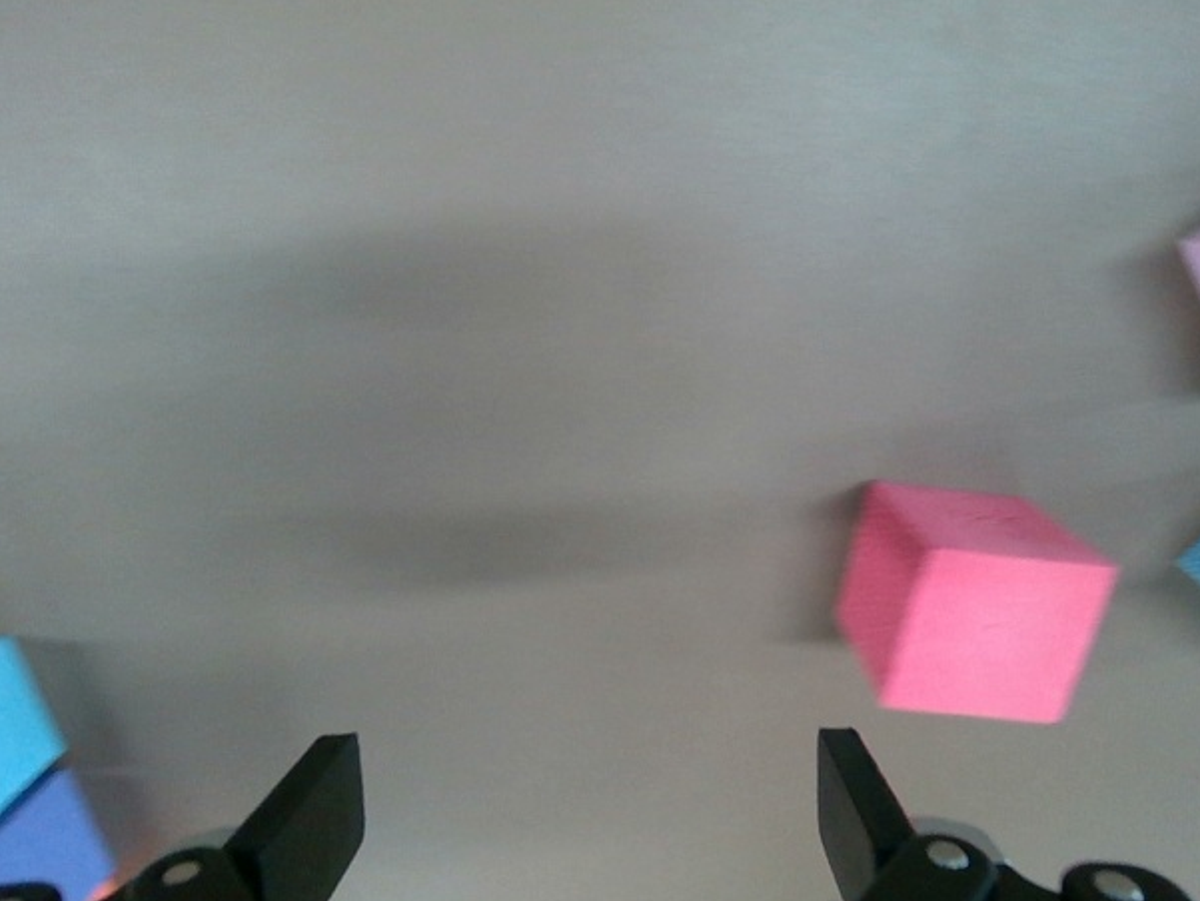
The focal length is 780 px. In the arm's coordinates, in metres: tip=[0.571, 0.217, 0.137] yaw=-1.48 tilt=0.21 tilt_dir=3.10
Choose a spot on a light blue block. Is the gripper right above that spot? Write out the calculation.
Light blue block: pixel (30, 744)
Going straight down, the gripper lands at: (619, 503)
Gap right in the picture ≈ -0.252 m
Gap up in the picture ≈ -0.106 m
Picture right, in the arm's axes = (cos(yaw), sin(yaw)) = (cos(-1.48), sin(-1.48)) = (0.091, -0.996)
Picture up, in the arm's axes = (-sin(yaw), cos(yaw)) = (0.996, 0.091)
Move = gap right × picture right + gap up × picture up = -0.252 × (0.091, -0.996) + (-0.106) × (0.996, 0.091) = (-0.129, 0.241) m
Goal = tip + move = (0.571, 0.217) + (-0.129, 0.241) = (0.442, 0.458) m
Distance to move = √((-0.129)² + 0.241²) = 0.273 m
Lined up (within 0.02 m)? 0.273 ≥ 0.02, so no
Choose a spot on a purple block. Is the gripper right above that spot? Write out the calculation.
Purple block: pixel (48, 838)
Going straight down, the gripper lands at: (619, 503)
Gap right in the picture ≈ -0.250 m
Gap up in the picture ≈ -0.149 m
Picture right, in the arm's axes = (cos(yaw), sin(yaw)) = (cos(-1.48), sin(-1.48)) = (0.091, -0.996)
Picture up, in the arm's axes = (-sin(yaw), cos(yaw)) = (0.996, 0.091)
Move = gap right × picture right + gap up × picture up = -0.250 × (0.091, -0.996) + (-0.149) × (0.996, 0.091) = (-0.171, 0.235) m
Goal = tip + move = (0.571, 0.217) + (-0.171, 0.235) = (0.400, 0.452) m
Distance to move = √((-0.171)² + 0.235²) = 0.291 m
Lined up (within 0.02 m)? 0.291 ≥ 0.02, so no
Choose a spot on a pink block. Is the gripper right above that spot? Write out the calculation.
Pink block: pixel (971, 604)
Going straight down, the gripper lands at: (619, 503)
Gap right in the picture ≈ 0.115 m
Gap up in the picture ≈ -0.015 m
Picture right, in the arm's axes = (cos(yaw), sin(yaw)) = (cos(-1.48), sin(-1.48)) = (0.091, -0.996)
Picture up, in the arm's axes = (-sin(yaw), cos(yaw)) = (0.996, 0.091)
Move = gap right × picture right + gap up × picture up = 0.115 × (0.091, -0.996) + (-0.015) × (0.996, 0.091) = (-0.004, -0.116) m
Goal = tip + move = (0.571, 0.217) + (-0.004, -0.116) = (0.567, 0.101) m
Distance to move = √((-0.004)² + (-0.116)²) = 0.116 m
Lined up (within 0.02 m)? 0.116 ≥ 0.02, so no
